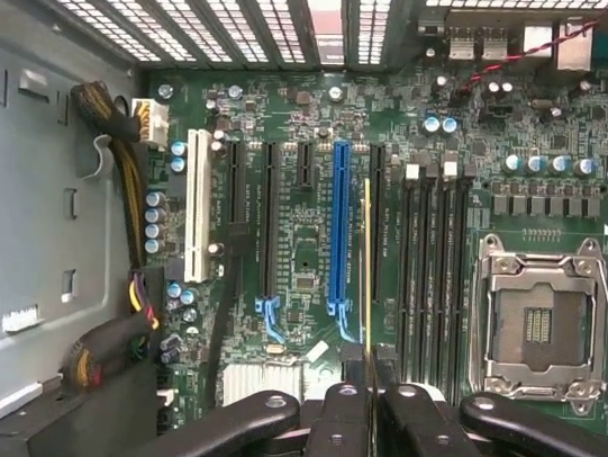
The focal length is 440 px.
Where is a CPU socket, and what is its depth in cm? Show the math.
Pixel: (536, 341)
Endpoints: (536, 399), (540, 253)
Size in the image = sqrt((540 - 536)^2 + (399 - 253)^2) = 146 px
True size: about 8.3 cm
Depth = focal length * true size / size in the image = 440 * 8.3 / 146 = 25.0 cm
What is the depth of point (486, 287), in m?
0.25
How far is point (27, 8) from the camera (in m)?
0.17
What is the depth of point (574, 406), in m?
0.25
